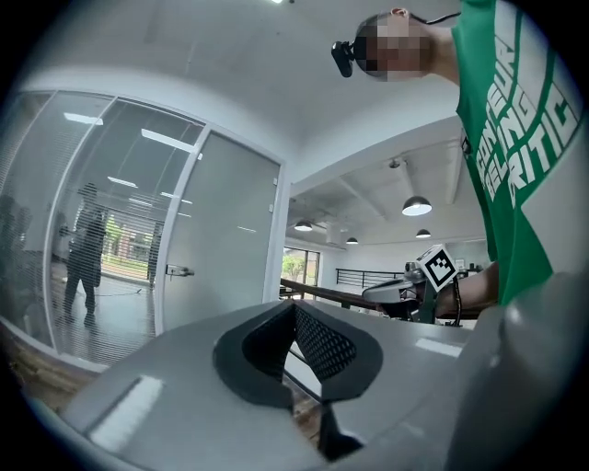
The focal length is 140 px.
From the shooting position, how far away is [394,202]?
3.97m

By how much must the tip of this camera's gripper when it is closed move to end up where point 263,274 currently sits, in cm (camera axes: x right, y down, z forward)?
(-29.2, 34.3, 114.3)

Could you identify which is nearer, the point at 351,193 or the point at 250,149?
the point at 250,149

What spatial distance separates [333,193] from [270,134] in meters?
2.99

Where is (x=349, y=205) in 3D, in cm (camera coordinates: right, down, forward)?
(188.0, -91.4, 450.2)

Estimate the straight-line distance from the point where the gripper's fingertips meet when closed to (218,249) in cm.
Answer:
110.2

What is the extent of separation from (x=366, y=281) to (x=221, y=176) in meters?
6.34

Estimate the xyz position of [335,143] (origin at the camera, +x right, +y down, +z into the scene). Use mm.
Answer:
(423, -914, 1246)

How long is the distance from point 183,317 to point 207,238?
649 millimetres

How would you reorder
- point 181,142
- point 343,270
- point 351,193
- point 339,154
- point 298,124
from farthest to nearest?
1. point 343,270
2. point 351,193
3. point 298,124
4. point 339,154
5. point 181,142

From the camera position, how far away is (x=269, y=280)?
1243 millimetres

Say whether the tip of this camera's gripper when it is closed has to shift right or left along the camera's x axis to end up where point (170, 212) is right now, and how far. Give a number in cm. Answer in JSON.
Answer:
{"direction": "left", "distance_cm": 87.8}

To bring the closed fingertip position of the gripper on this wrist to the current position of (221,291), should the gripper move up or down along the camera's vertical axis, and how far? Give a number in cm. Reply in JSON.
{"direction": "down", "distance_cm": 42.5}

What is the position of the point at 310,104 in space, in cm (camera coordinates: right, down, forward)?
(24.6, -190.4, 162.1)

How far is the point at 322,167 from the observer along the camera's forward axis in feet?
4.25

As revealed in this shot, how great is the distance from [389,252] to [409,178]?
3.40m

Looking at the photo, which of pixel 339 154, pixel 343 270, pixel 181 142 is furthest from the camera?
pixel 343 270

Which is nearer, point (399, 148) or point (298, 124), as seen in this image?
point (399, 148)

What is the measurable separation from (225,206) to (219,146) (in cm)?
56.1

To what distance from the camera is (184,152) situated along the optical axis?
0.84 m

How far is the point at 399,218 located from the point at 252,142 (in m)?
6.01

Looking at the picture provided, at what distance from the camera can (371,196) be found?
385.5 centimetres

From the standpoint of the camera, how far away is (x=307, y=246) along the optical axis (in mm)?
5976

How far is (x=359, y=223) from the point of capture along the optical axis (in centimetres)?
569.7

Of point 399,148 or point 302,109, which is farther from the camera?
point 302,109

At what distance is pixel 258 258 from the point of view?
123.2cm

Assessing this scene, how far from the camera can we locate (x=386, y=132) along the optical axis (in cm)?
84.9
